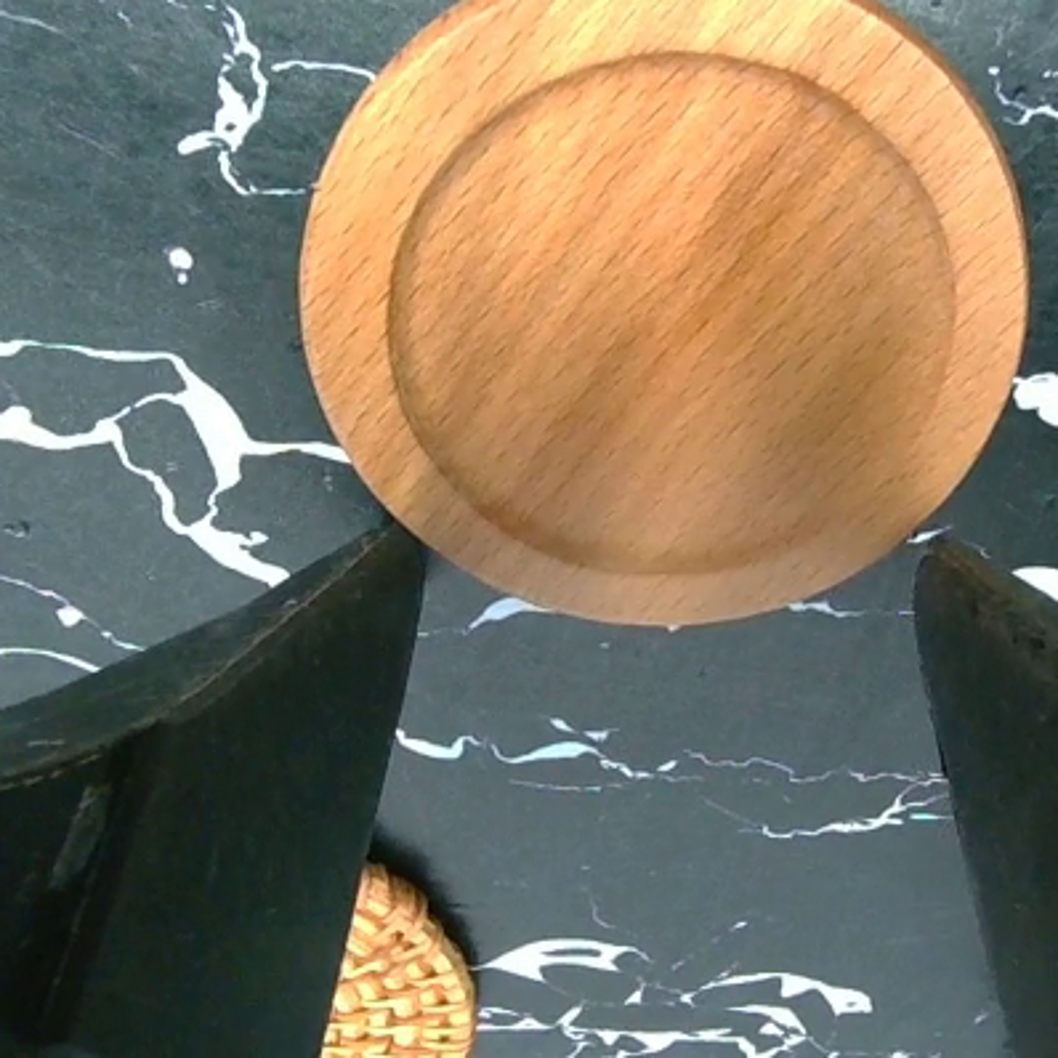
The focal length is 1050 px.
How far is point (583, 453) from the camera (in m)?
0.13
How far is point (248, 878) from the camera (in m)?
0.09
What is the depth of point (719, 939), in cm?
19.8
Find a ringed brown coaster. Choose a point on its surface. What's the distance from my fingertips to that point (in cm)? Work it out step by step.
Where the fingertips would meet: at (661, 559), depth ≈ 14.9 cm
Ringed brown coaster: at (660, 280), depth ≈ 12.2 cm
Forward = object depth − fingertip depth = 12.2 − 14.9 = -2.7 cm
Right of the fingertips ≈ 0.0 cm
Down from the fingertips ≈ -3.6 cm
Straight-line distance = √(forward² + right² + down²) = √((-2.7)² + 0.0² + (-3.6)²) = 4.5 cm
